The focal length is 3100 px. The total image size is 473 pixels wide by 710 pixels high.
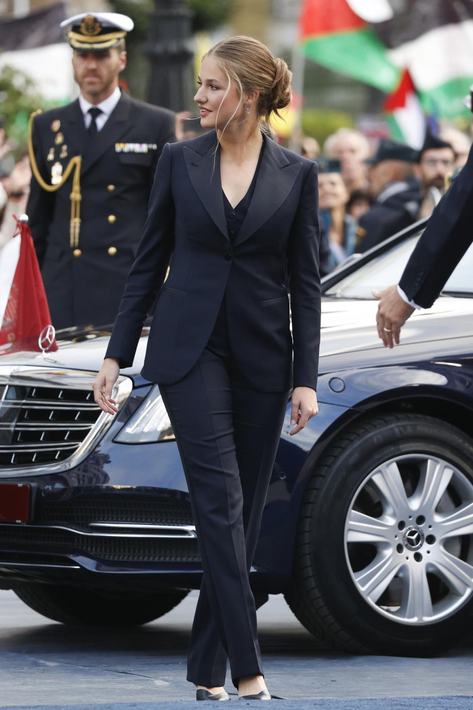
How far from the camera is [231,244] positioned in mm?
8180

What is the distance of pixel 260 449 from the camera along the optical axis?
27.5 ft

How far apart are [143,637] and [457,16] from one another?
1877 centimetres

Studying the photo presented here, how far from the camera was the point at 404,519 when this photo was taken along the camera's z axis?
34.0ft

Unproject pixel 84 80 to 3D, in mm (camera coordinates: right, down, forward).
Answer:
(-683, -1230, 13906)

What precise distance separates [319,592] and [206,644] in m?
1.76

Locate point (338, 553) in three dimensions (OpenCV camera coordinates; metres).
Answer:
(0.34, 0.65, 10.15)

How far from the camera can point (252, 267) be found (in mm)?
8227

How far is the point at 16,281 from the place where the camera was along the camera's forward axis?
39.1 feet

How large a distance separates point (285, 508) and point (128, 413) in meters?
0.59

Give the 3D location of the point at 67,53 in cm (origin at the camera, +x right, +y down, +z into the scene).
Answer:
(-191, -341, 3509)

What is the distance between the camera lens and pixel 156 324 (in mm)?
8320

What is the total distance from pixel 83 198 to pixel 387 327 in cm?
567

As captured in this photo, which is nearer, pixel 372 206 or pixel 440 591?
pixel 440 591

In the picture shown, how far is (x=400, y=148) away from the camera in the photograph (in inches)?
1016

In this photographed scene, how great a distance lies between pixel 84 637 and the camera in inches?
458

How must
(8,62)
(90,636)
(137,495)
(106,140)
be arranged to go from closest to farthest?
(137,495) < (90,636) < (106,140) < (8,62)

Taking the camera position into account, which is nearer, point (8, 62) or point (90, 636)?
point (90, 636)

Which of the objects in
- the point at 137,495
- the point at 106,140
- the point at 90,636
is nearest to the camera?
the point at 137,495

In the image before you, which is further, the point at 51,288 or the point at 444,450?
the point at 51,288

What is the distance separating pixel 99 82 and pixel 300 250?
5.68 metres

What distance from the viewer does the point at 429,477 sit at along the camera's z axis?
1051 centimetres

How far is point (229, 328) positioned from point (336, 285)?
478cm
